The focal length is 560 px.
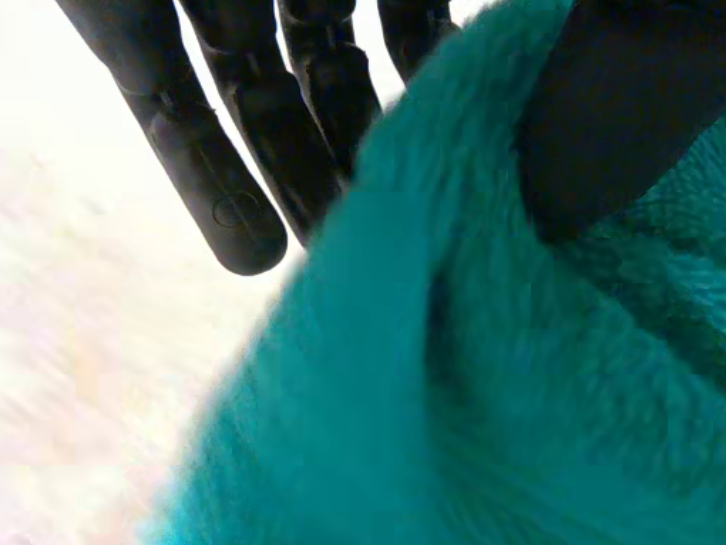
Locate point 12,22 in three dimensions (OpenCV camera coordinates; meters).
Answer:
(-0.399, -0.286, 0.652)

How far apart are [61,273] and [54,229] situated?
4.9cm

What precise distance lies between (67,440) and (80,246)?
185 mm

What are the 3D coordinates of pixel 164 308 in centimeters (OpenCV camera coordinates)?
(-19.0, 3.4, 54.7)

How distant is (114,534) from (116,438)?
0.078m

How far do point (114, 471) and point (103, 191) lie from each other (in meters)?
0.276

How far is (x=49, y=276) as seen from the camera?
55.7 cm

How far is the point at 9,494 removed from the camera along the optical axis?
19.51 inches

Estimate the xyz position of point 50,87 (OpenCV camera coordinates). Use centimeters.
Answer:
(-34.2, -20.3, 62.6)

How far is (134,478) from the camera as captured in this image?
0.500 meters

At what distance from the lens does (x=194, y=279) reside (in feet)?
1.826

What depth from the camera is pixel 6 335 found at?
0.539 metres

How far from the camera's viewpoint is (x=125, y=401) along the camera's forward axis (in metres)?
0.521

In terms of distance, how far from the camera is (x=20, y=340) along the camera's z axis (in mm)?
537

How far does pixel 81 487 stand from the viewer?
1.632 ft

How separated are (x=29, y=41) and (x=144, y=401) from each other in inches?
17.16

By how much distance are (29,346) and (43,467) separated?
4.38 inches

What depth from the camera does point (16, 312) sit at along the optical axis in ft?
1.790
